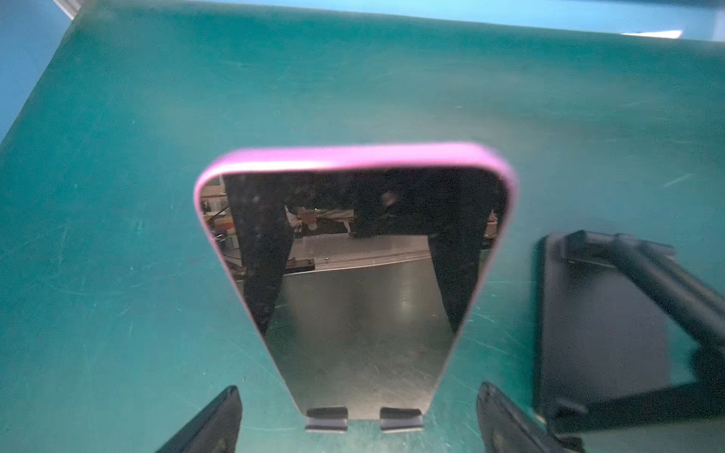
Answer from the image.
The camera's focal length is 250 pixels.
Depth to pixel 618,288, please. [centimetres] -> Maybe 15.7 centimetres.
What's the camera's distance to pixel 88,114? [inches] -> 9.2 inches, roughly.
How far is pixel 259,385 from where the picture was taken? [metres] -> Approximately 0.164 metres.
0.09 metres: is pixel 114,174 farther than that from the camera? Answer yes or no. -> yes
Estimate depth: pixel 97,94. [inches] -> The camera is 9.4 inches from pixel 97,94.
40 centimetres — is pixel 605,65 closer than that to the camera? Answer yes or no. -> yes
